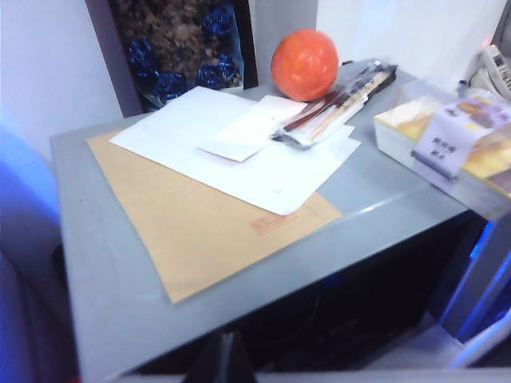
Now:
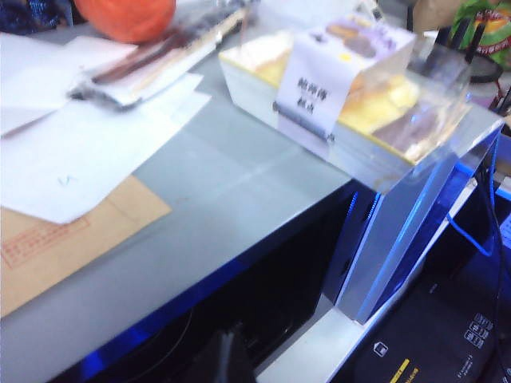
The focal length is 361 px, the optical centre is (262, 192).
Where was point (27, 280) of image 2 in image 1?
[269, 242]
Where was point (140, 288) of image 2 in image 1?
[330, 256]
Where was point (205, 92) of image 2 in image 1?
[356, 139]
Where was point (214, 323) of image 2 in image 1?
[334, 315]
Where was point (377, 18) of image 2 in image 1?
[495, 68]
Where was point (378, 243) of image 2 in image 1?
[484, 268]
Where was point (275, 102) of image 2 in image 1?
[413, 151]
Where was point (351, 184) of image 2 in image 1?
[467, 213]
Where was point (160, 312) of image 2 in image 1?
[341, 271]
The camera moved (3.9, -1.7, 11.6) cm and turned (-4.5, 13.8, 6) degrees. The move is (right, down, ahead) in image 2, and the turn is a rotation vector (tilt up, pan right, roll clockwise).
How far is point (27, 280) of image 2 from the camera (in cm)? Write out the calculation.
In image 1: (269, 242)
Lens distortion: small
Without the rotation = (269, 242) rotated by (4.5, -13.8, -6) degrees = (185, 218)
Shift in x = 185 − 27 = 158 px
Pixels from centre = 185 − 262 = -77 px
Depth = (focal length × move right − pixels from centre × move ahead) / shift = (361 × 3.9 − (-77) × 11.6) / 158 = (1407.9 − (-893.2)) / 158 = 2301.1 / 158 = 14.6 cm
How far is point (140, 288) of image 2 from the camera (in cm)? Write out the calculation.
In image 1: (330, 256)
Lens distortion: small
Without the rotation = (330, 256) rotated by (4.5, -13.8, -6) degrees = (247, 223)
Shift in x = 247 − 140 = 107 px
Pixels from centre = 247 − 262 = -15 px
Depth = (focal length × move right − pixels from centre × move ahead) / shift = (361 × 3.9 − (-15) × 11.6) / 107 = (1407.9 − (-174)) / 107 = 1581.9 / 107 = 14.8 cm
